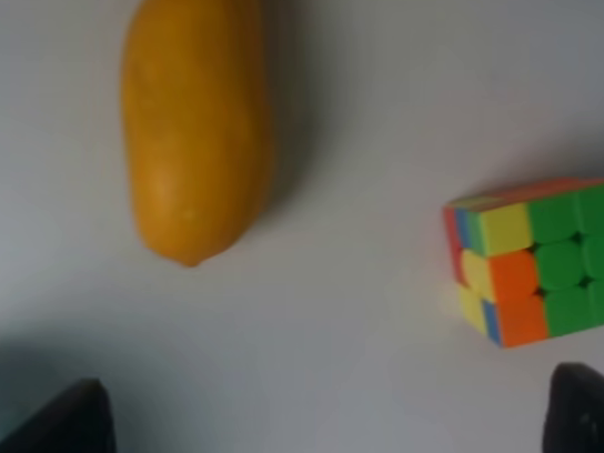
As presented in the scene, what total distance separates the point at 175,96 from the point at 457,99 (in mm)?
132

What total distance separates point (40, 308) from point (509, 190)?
0.218m

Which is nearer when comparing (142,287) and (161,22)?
(161,22)

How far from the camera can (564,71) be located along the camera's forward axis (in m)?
0.313

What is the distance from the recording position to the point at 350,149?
0.308 m

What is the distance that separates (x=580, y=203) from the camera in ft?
0.864

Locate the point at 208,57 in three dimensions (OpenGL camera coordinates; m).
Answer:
(-0.036, 0.064, -0.256)

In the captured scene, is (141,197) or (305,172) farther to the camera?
(305,172)

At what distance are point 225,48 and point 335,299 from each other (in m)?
0.123

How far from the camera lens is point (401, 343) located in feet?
1.033

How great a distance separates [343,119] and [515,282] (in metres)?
0.104

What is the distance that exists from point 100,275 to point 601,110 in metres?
0.241

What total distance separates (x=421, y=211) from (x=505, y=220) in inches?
2.20

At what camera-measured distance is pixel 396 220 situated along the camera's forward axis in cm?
31.2

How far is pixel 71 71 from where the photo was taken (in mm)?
301

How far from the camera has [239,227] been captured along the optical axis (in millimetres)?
272

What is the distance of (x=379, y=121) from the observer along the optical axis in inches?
12.14

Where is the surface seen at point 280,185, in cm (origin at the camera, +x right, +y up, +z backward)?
(-1.0, 1.8, -30.7)

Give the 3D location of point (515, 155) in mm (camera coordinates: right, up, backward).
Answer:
(98, 33, -314)

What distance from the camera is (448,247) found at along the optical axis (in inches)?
12.38

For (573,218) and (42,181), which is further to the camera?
(42,181)
